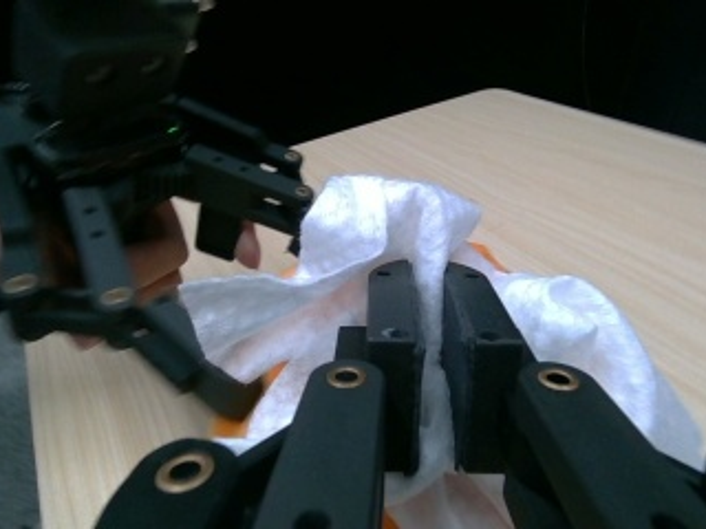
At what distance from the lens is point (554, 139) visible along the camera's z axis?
50.3 cm

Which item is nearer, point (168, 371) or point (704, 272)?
point (168, 371)

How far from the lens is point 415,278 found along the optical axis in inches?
4.12

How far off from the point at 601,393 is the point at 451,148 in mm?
469

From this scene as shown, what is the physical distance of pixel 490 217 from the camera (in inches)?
15.27

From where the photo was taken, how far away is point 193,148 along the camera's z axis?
0.615 ft

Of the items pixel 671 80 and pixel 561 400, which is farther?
pixel 671 80

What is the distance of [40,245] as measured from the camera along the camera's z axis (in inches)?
5.44

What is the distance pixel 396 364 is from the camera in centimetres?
7.3

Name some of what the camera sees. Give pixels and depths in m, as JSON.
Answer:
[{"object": "wipe", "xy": [371, 221], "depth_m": 0.107}]

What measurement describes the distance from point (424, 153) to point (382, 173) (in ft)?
0.205

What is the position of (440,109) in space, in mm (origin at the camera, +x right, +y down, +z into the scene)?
(112, -200, 610)

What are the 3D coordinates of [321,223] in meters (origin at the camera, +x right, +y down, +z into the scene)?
(-0.007, -0.009, 0.110)

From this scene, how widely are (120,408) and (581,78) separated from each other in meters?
1.567

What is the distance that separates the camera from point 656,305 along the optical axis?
28.6 centimetres

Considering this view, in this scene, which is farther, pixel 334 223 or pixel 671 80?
pixel 671 80

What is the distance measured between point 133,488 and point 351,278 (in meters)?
0.063

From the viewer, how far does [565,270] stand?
1.057ft
